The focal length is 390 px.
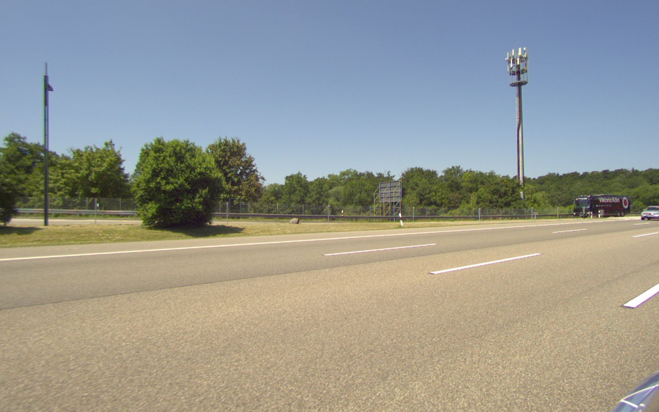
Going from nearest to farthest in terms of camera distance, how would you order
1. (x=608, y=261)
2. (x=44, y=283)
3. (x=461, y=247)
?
(x=44, y=283) < (x=608, y=261) < (x=461, y=247)

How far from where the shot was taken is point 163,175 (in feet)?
72.8

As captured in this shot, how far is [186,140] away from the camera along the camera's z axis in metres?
23.7

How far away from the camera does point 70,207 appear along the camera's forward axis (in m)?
38.9

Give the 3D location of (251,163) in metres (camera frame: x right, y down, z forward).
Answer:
(-8.79, -4.57, 44.01)

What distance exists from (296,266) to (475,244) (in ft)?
28.0

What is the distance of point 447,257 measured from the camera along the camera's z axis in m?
11.3

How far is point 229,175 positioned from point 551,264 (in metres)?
35.8

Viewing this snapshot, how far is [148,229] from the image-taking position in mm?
22227

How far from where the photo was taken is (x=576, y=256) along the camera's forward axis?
12126 mm

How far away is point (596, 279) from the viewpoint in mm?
8373

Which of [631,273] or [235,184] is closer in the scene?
[631,273]

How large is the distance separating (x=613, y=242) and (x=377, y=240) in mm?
9795

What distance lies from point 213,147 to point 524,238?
1338 inches

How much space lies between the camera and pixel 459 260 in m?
10.7

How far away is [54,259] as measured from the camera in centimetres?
992

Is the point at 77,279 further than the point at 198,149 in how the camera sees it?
No

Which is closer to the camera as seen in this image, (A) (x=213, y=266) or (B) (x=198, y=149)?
(A) (x=213, y=266)

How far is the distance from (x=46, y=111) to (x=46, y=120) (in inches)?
20.0

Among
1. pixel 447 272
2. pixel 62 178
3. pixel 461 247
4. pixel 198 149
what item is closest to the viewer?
pixel 447 272

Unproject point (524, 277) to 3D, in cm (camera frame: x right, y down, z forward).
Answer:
(407, 144, 837)

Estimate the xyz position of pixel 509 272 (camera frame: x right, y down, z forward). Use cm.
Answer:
(401, 143, 894)

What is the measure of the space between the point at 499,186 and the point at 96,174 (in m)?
56.5
